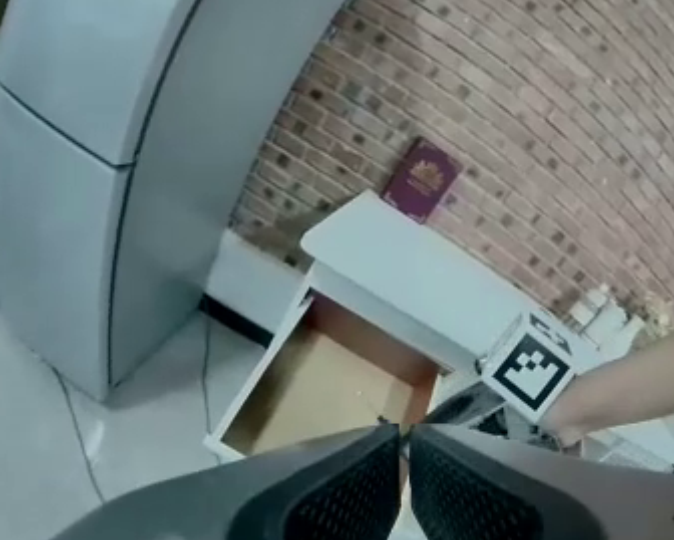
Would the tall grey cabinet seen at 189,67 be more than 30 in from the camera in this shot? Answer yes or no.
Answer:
No.
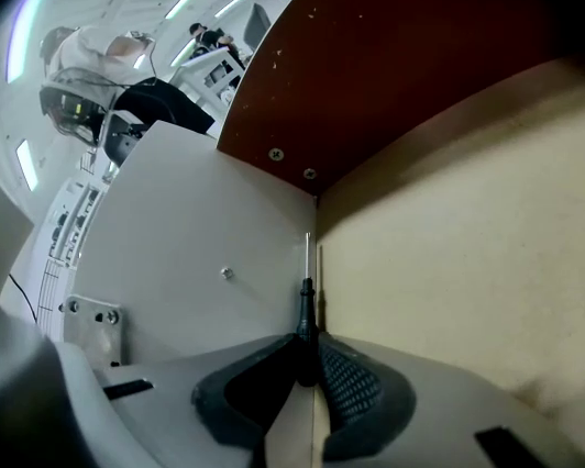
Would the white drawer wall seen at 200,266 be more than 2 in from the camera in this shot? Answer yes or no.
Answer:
Yes.
